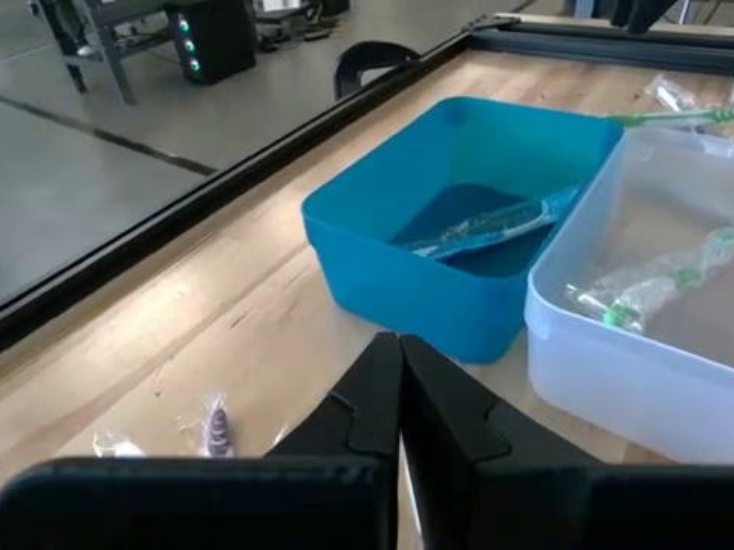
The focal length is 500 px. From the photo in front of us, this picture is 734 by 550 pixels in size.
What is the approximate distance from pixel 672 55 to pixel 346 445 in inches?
25.91

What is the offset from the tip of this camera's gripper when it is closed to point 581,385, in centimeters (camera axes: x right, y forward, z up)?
(8.5, 10.4, -2.7)

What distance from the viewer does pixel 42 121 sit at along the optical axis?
2.821 meters

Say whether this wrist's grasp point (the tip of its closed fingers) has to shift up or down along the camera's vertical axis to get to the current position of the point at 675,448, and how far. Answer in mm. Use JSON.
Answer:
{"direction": "down", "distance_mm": 52}

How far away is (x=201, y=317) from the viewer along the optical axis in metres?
0.303

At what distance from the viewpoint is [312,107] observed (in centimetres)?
259.2

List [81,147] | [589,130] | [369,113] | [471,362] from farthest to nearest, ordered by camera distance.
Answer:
[81,147]
[369,113]
[589,130]
[471,362]

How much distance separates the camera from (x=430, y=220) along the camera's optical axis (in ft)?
1.211

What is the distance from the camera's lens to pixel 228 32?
2958 millimetres

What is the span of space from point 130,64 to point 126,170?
1.742 m

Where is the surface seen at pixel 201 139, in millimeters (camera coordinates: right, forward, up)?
(-809, 2391, 659)

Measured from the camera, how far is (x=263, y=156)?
0.436 metres

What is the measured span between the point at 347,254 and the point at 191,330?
11.2 centimetres

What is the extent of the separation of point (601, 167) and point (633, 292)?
4.37 inches

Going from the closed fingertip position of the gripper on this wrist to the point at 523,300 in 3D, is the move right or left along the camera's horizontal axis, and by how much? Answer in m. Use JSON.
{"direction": "right", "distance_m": 0.065}

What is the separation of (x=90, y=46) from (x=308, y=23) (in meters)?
1.467

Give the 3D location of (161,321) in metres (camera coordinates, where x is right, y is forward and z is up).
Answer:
(-0.128, 0.303, -0.029)

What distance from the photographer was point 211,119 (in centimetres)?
259.5

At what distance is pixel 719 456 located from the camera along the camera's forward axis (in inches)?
7.64

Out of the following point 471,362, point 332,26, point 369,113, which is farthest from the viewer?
point 332,26

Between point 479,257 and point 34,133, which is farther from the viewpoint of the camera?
point 34,133

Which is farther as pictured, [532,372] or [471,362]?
[471,362]

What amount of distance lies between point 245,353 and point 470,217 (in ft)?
0.626

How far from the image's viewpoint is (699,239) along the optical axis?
0.321 m

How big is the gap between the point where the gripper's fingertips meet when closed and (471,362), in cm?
15.8

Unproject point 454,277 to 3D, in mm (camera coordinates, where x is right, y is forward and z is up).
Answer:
(39, 221, -1)
